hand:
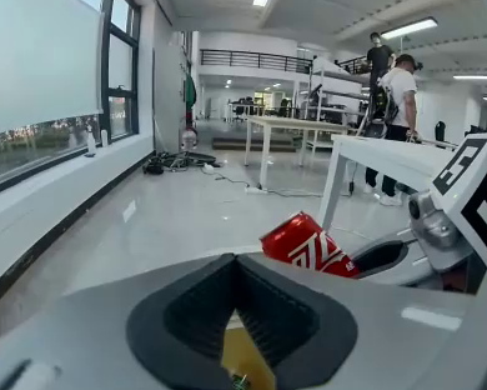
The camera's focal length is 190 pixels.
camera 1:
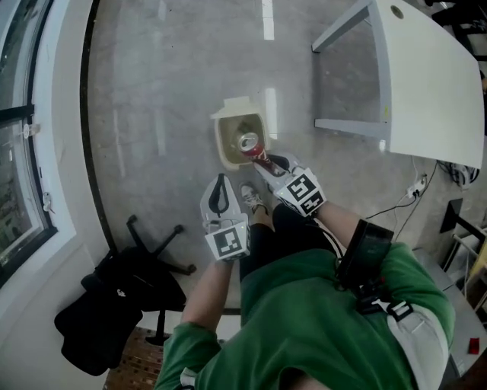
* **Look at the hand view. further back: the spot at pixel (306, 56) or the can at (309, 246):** the spot at pixel (306, 56)
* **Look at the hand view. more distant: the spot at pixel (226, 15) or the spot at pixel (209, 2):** the spot at pixel (226, 15)
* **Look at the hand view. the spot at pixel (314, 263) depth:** 16 cm
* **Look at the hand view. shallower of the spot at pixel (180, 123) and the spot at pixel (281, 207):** the spot at pixel (281, 207)
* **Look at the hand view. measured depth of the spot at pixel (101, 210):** 139 cm
